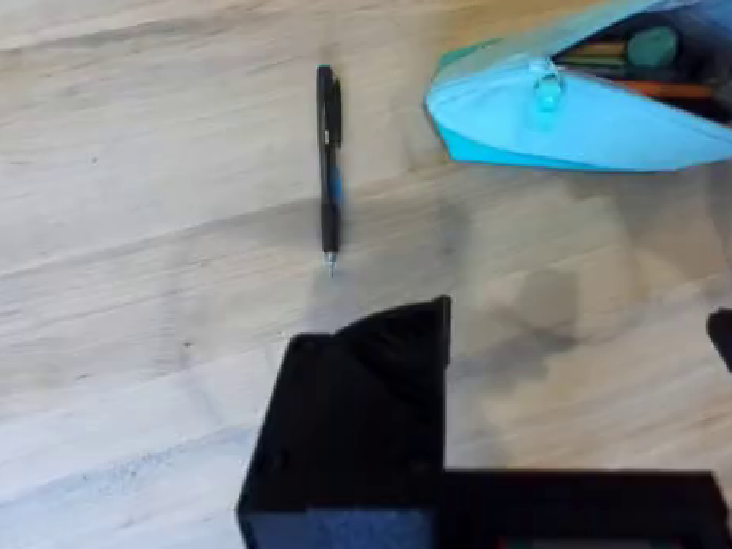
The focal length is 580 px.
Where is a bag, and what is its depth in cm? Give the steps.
Position in the image: (616, 118)
Edge pixels: (584, 13), (614, 170)
Apparent span = sqrt((614 - 584)**2 + (170 - 13)**2) = 160 px
True span ~ 10.9 cm
Depth = focal length * true span / apparent span = 580 * 10.9 / 160 = 39.5 cm
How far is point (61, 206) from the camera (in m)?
0.378
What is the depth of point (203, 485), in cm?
39.6
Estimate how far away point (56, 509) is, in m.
0.380
